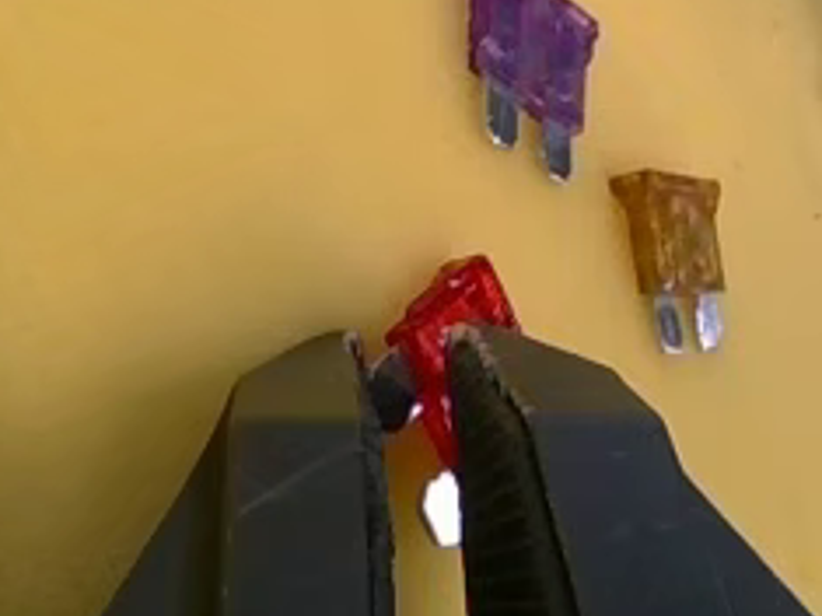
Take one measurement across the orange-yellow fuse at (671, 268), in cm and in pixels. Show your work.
Actual size ≈ 2.0 cm
Endpoints: (665, 174), (678, 352)
Size in the image = √((678 - 665)² + (352 - 174)²) = 178 px
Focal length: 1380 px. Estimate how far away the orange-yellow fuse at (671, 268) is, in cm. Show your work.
Depth = focal length · actual size / size in the image = 1380 · 2.0 / 178 = 15.5 cm
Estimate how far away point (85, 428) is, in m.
0.086
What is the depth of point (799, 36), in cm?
22.0
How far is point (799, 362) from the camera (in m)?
0.177
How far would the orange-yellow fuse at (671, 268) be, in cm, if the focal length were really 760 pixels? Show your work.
Depth = focal length · actual size / size in the image = 760 · 2.0 / 178 = 8.5 cm
